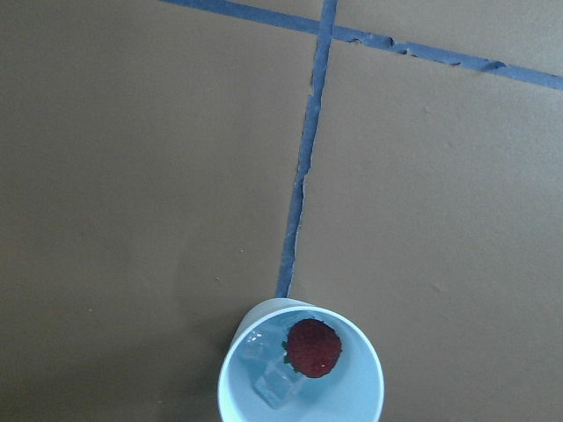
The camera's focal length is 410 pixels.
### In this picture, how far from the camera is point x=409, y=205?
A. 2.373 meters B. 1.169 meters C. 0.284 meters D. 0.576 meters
C

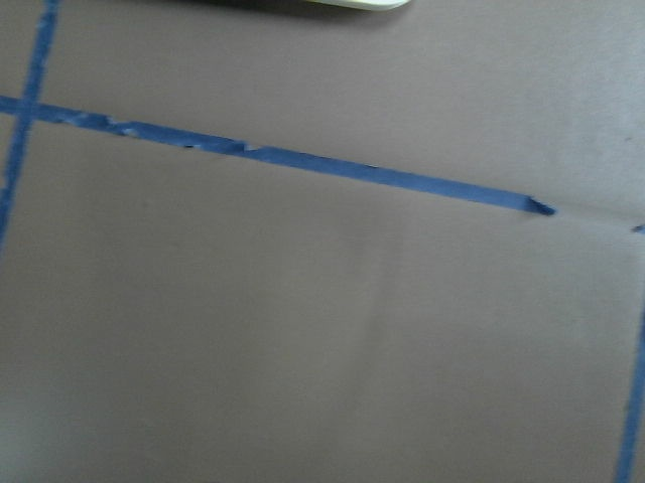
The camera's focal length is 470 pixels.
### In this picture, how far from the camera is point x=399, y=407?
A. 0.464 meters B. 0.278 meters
B

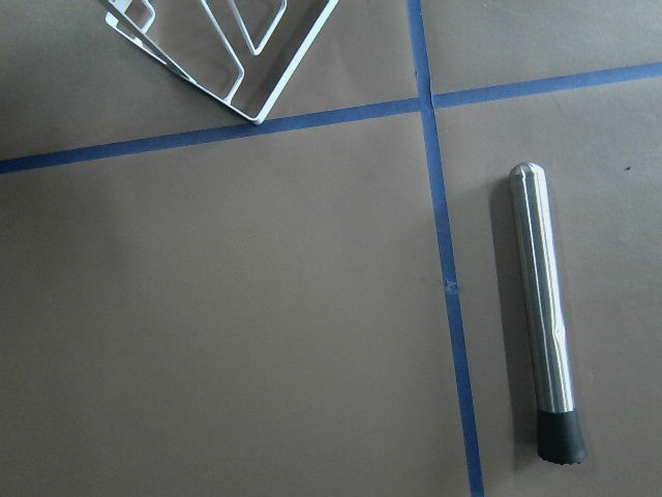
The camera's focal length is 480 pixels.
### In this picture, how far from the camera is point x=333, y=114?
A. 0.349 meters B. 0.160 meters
A

